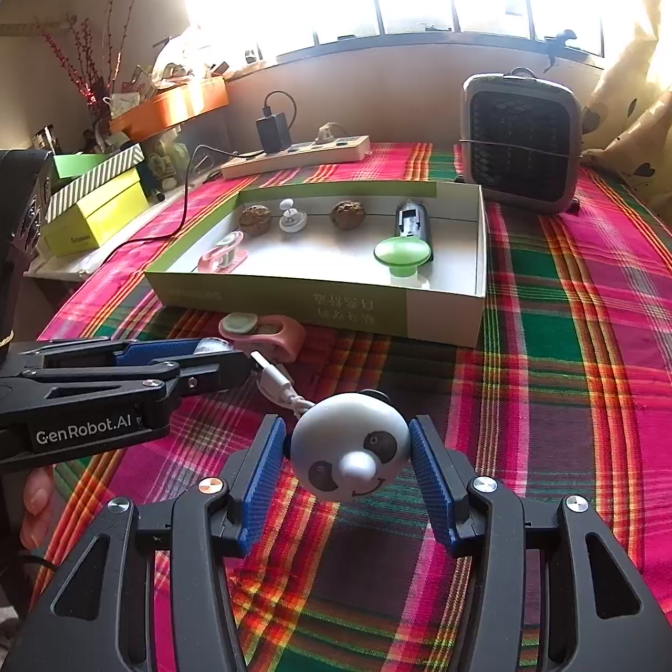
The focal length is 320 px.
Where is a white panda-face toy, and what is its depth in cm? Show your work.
Location: (350, 443)
Endpoints: (295, 473), (403, 419)
Span in the image = √((403 − 295)² + (473 − 419)²) = 121 px
True span ≈ 4.3 cm
Distance from the camera = focal length × true span / span in the image = 320 × 4.3 / 121 = 11.4 cm
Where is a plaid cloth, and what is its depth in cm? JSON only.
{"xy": [609, 384], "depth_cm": 12.8}
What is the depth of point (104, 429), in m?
0.073
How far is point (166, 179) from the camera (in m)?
0.555
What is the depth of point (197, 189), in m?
0.497
